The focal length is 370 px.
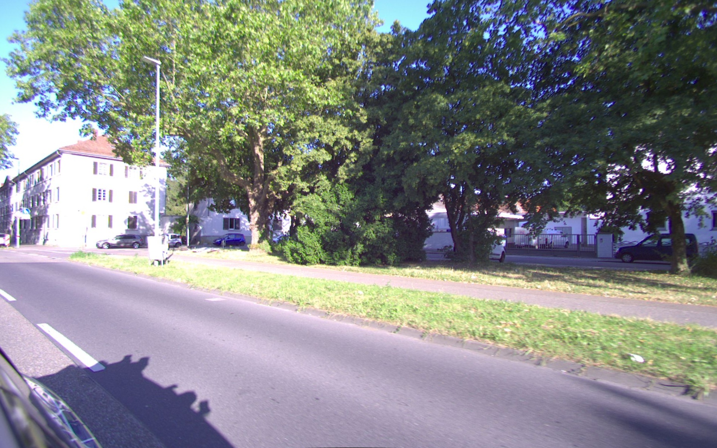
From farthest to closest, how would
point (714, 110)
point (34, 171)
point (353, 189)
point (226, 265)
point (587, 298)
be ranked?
1. point (34, 171)
2. point (226, 265)
3. point (353, 189)
4. point (714, 110)
5. point (587, 298)

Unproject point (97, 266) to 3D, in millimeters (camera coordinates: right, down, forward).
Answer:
(-11581, 1900, 16897)

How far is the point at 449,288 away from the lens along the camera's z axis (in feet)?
34.2

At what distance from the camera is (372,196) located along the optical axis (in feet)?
51.8

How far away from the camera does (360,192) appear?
678 inches

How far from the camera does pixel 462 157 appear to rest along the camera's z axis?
1284 centimetres

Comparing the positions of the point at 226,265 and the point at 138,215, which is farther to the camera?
the point at 138,215

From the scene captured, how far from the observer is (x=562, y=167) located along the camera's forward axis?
11.0 meters

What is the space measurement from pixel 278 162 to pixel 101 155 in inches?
955

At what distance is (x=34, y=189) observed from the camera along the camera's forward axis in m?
48.6

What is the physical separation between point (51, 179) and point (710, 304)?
54.3m

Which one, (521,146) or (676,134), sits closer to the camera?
(676,134)

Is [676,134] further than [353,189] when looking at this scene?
No

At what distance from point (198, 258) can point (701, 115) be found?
23.7 m

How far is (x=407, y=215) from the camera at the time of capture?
17.7m

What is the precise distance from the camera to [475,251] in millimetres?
16650

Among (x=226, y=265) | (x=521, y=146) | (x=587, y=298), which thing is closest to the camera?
(x=587, y=298)

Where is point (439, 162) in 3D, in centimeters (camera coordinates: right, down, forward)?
(315, -212, 1351)

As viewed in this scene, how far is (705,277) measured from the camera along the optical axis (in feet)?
38.6

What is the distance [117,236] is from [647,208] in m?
43.1

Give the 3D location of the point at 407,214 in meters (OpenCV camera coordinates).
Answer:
(2.52, -0.37, 17.12)

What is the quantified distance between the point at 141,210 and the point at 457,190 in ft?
133

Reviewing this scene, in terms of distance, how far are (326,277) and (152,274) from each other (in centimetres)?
601
